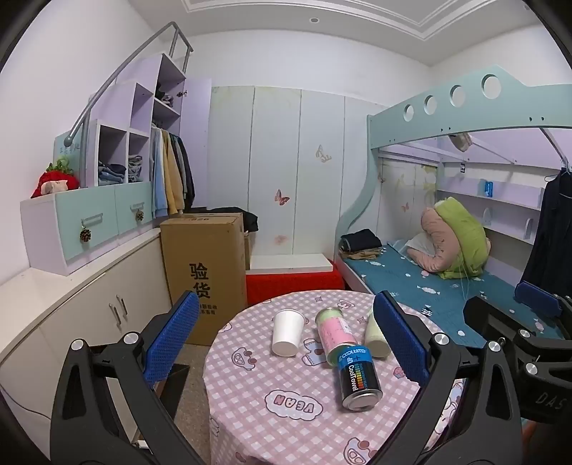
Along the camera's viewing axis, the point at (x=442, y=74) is 167 centimeters out.
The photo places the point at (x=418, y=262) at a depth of 154 centimeters.
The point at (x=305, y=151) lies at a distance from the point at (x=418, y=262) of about 132 centimeters.
